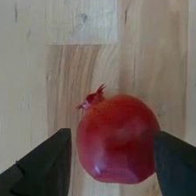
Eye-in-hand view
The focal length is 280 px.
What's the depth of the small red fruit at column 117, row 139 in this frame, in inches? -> approximately 5.1in
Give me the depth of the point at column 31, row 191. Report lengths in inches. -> approximately 2.4in
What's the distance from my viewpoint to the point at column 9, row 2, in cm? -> approximately 15.3cm
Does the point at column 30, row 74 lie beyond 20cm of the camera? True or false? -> false
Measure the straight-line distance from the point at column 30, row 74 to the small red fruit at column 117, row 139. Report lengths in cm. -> approximately 6.6cm
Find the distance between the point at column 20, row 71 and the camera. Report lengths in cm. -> approximately 16.0cm
